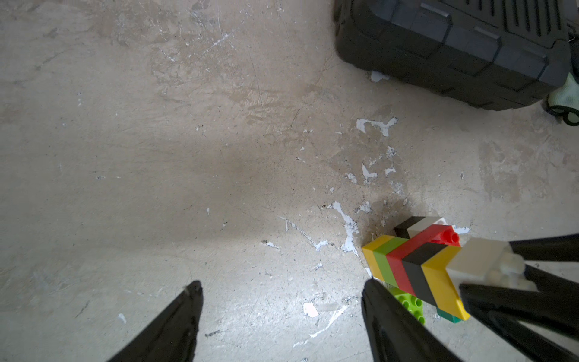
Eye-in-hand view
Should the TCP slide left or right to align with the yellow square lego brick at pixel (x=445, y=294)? For the yellow square lego brick at pixel (x=445, y=294), it's right.
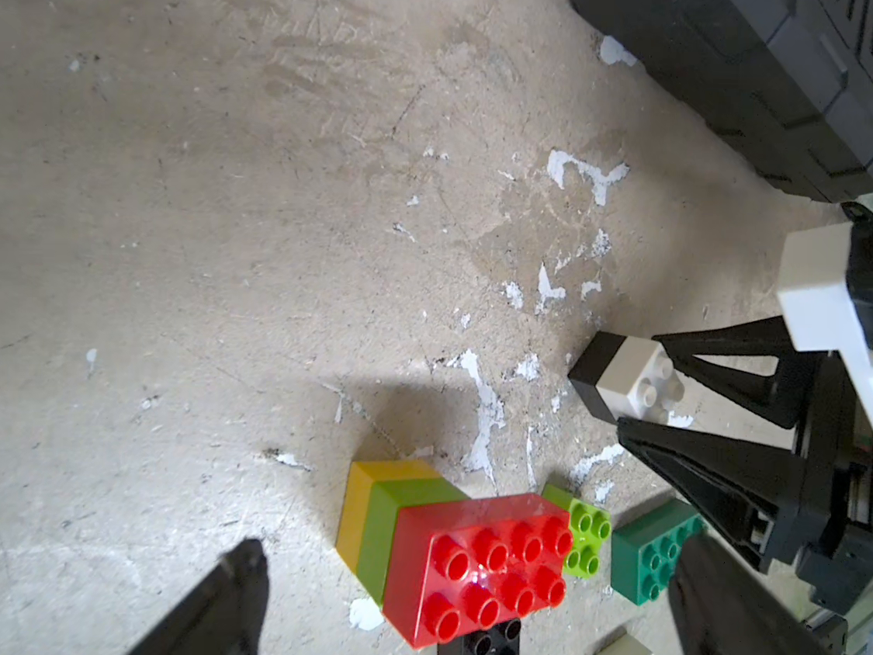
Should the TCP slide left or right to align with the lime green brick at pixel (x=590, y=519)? For the lime green brick at pixel (x=590, y=519), it's right.
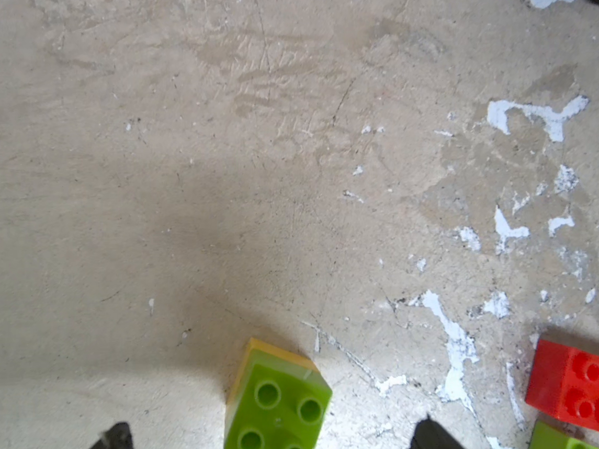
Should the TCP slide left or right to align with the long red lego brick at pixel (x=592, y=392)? For the long red lego brick at pixel (x=592, y=392), it's right.
